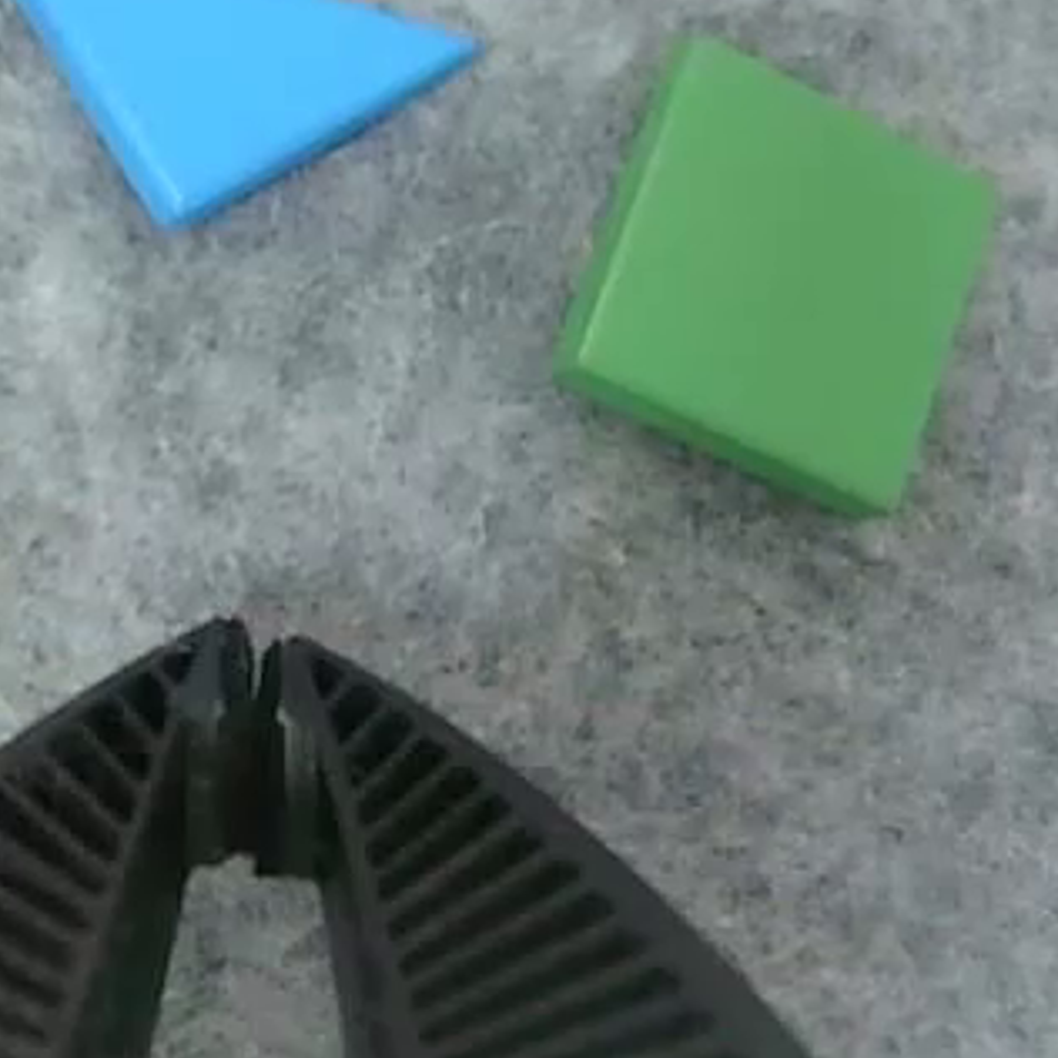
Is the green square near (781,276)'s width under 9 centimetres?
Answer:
yes
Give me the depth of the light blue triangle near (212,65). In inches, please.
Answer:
approx. 5.4 inches
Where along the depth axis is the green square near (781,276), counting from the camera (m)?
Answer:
approx. 0.144 metres
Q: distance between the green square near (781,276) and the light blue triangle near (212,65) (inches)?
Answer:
approx. 2.3 inches
